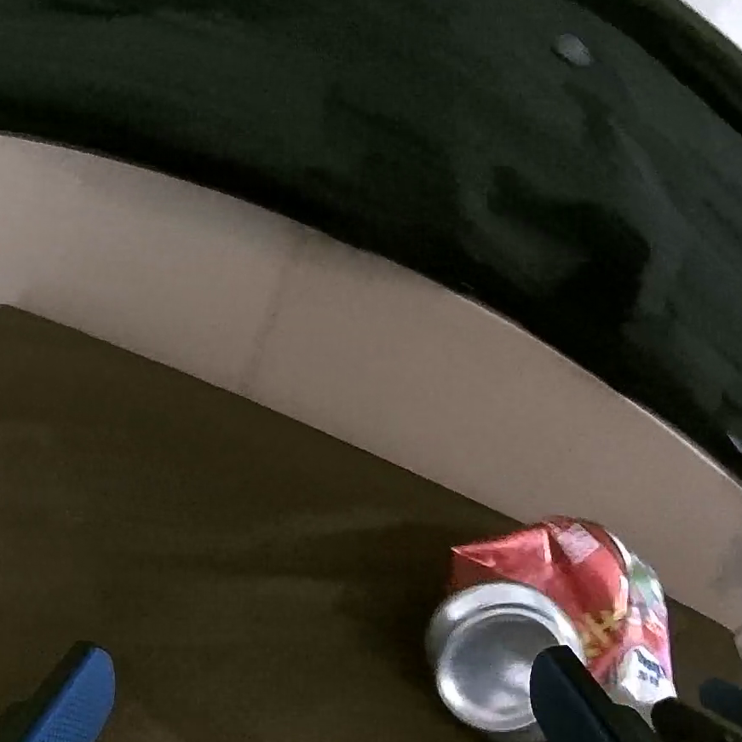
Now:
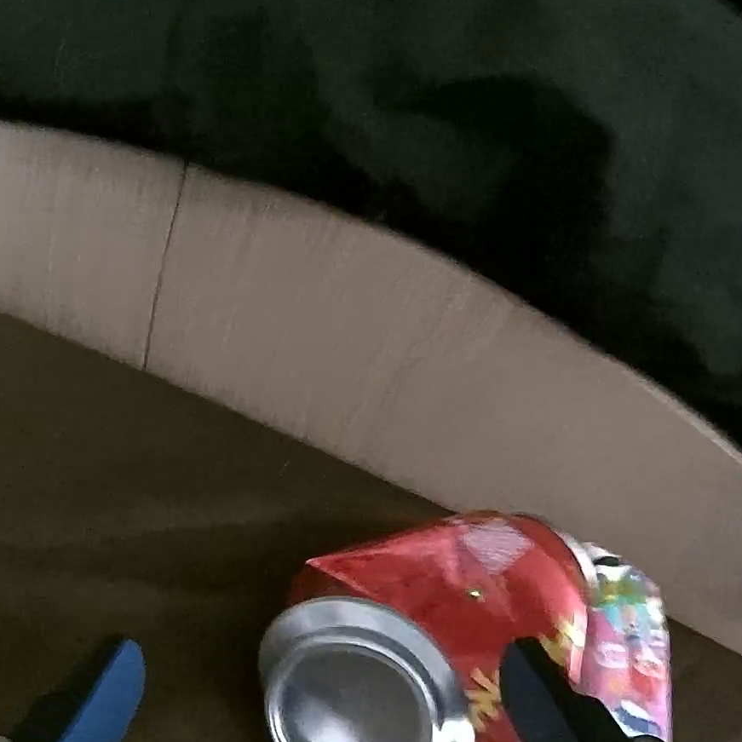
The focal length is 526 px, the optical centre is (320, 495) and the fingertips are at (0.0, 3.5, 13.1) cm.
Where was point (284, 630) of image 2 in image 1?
[457, 607]
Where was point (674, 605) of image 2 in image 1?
[668, 584]
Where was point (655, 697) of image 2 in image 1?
[661, 650]
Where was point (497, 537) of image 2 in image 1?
[576, 537]
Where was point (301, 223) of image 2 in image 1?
[405, 288]
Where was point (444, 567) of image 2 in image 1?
[544, 559]
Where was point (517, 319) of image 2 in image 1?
[561, 368]
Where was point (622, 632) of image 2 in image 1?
[637, 600]
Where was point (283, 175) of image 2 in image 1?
[394, 250]
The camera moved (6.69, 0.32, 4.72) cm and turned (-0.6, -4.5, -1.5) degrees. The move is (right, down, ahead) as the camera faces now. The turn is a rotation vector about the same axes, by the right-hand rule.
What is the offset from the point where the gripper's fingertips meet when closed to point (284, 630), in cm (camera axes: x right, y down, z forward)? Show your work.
Same point in image 1: (457, 607)
Lens distortion: small
Without the rotation = (457, 607) rotated by (0.6, 4.5, 1.5) degrees = (499, 608)
Disparity in x = 499 - 284 = 215 px
Pixels from centre = 499 - 320 = 179 px
Depth = (focal length * move right - pixels from centre * move ahead) / disparity = (526 * 6.69 - 179 * 4.72) / 215 = (3518.94 - 844.88) / 215 = 2674.06 / 215 = 12.4 cm
Right of the camera = (x - centre x) * depth / focal length = (284 - 320) * 12.4 / 526 = -0.8 cm
Down from the camera = (y - centre y) * depth / focal length = (630 - 495) * 12.4 / 526 = 3.2 cm
From the fingertips = (right, down, depth) - fingertips = (-0.8, 3.2, 12.4) - (0.0, 3.5, 13.1) = (-0.8, -0.3, -0.7) cm
Would closing now pinch that exact spot? yes
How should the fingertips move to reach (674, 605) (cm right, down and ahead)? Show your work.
Same point in image 1: (668, 584)
Lens distortion: too large to triangulate
Depth ≈ 24.1 cm
Right of the camera ≈ 19.8 cm
Down from the camera ≈ 6.1 cm
From the fingertips = (right, down, depth) - fingertips = (19.8, 6.1, 24.1) - (0.0, 3.5, 13.1) = (19.8, 2.6, 11.0) cm
Would closing now pinch that exact spot? no
